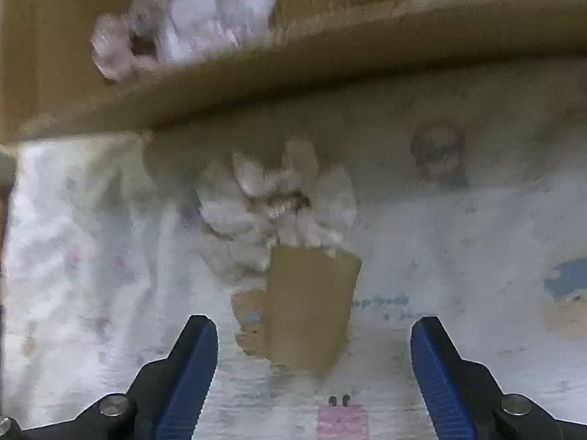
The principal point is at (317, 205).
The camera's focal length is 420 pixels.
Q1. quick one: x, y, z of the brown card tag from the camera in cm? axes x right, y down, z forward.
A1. (-0.1, 3.2, 15.0)

